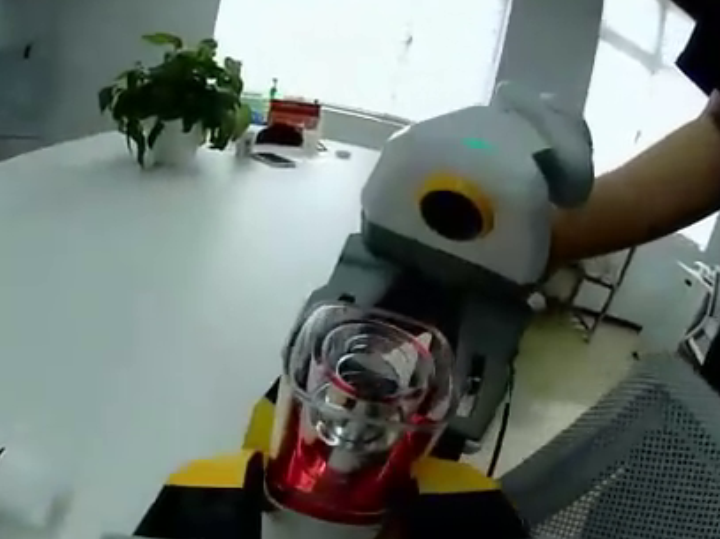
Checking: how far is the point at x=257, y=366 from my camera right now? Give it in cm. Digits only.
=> 29.9
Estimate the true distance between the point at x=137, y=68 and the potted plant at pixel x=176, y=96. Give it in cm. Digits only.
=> 14.7
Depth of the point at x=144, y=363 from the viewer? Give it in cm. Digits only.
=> 26.3
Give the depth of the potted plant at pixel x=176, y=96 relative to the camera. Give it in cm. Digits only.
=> 69.0
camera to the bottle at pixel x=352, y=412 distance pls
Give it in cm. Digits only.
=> 7.9
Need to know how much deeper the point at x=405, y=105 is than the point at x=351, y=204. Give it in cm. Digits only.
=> 140.0
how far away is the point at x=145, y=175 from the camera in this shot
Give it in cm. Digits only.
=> 71.4
